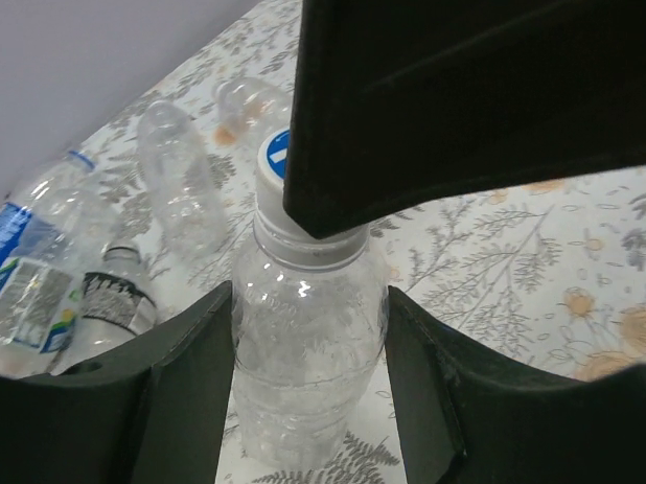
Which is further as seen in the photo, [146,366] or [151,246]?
[151,246]

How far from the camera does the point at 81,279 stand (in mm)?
366

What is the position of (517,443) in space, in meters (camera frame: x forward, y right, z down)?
(0.054, 0.026, 0.027)

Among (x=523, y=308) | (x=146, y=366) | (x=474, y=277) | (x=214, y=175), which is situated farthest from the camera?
(x=214, y=175)

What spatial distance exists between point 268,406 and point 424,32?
0.414 ft

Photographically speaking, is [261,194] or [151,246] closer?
[261,194]

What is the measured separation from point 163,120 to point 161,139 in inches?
0.95

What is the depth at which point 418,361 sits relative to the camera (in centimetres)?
9.4

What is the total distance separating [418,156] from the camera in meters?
0.067

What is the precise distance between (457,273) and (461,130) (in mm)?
263

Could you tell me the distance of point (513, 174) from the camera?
0.204ft

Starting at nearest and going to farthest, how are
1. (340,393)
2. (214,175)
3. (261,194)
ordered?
(261,194) → (340,393) → (214,175)

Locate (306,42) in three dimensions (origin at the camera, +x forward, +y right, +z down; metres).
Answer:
(0.056, -0.002, -0.027)

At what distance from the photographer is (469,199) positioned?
337mm

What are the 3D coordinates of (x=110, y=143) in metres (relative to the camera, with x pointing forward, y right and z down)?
(0.512, -0.270, -0.124)

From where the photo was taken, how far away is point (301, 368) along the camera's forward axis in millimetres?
123

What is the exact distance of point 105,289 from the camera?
0.319m

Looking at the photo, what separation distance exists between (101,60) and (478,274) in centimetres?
51.1

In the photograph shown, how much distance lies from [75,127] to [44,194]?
0.151m

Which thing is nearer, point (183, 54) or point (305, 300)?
point (305, 300)

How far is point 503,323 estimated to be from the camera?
282 millimetres

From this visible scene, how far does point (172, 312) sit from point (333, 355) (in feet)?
0.897

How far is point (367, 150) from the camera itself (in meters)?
0.069
